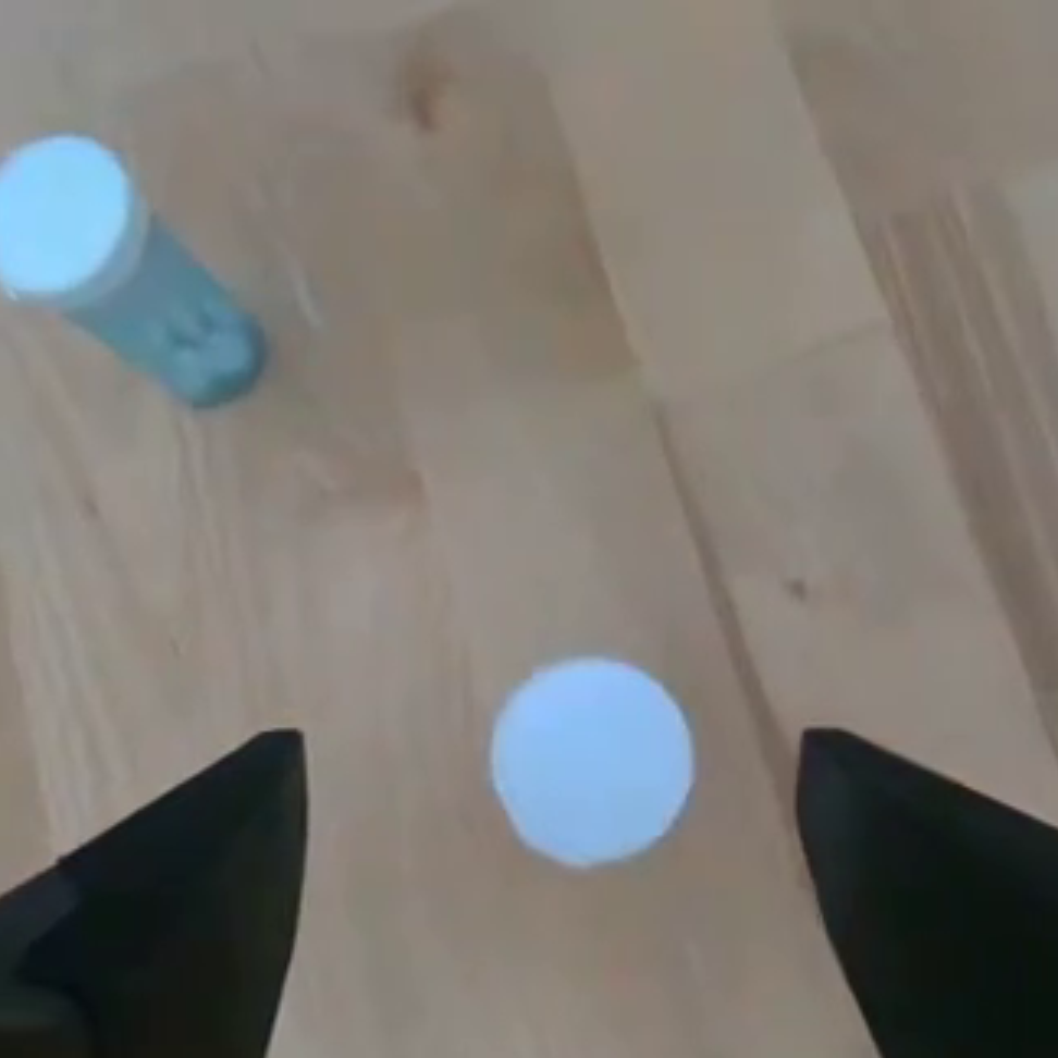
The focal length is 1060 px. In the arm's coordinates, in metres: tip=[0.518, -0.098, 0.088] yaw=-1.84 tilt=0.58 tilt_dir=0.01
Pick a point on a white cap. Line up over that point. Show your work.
White cap: pixel (592, 759)
Spot straight below the gripper: (580, 790)
Error right in the image: about 0.002 m
Error up in the image: about 0.004 m
Image right, in the arm's axes = (cos(yaw), sin(yaw)) = (cos(-1.84), sin(-1.84)) = (-0.266, -0.964)
Image up, in the arm's axes = (-sin(yaw), cos(yaw)) = (0.964, -0.266)
Move = error right * image right + error up * image up = 0.002 * (-0.266, -0.964) + 0.004 * (0.964, -0.266) = (0.003, -0.003) m
Goal = tip + move = (0.518, -0.098) + (0.003, -0.003) = (0.521, -0.101) m
Distance to move = sqrt(0.003^2 + (-0.003)^2) = 0.004 m
Lined up to begin with (within 0.02 m)? 0.004 < 0.02, so yes
